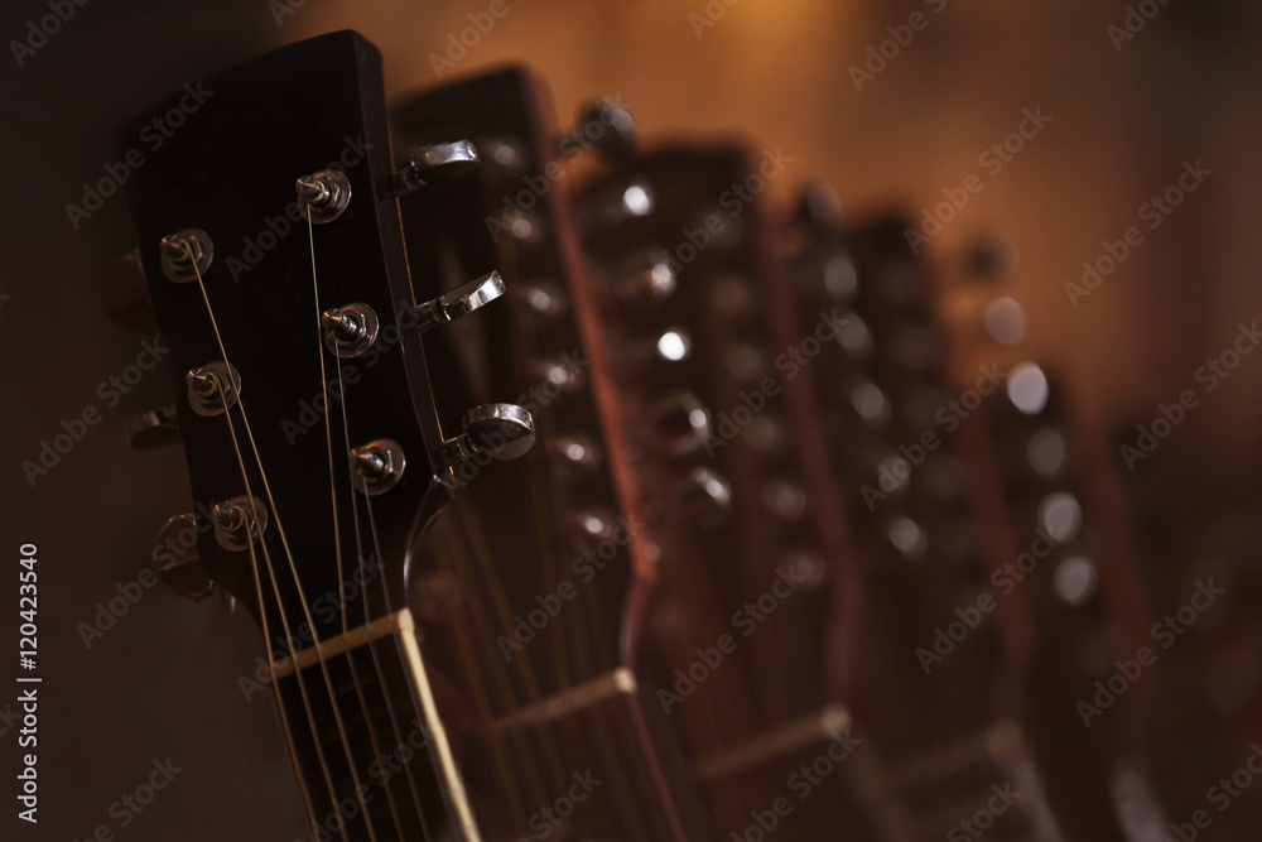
Operator: If you stretched a string from the tuning peg at (x=459, y=301) straight to the chrome tuner at (x=492, y=433), how long would it be, in m?
Robot: 0.040
Operator: Length of the straight line joining the spot at (x=562, y=489) and the spot at (x=246, y=332), in m?
Robot: 0.157
Operator: Could you tell me how far apart the spot at (x=135, y=601) and the spot at (x=129, y=644) really are, in m?
Robot: 0.016
Operator: distance camera the chrome tuner at (x=492, y=433)
Report lengths in m.
Robot: 0.431
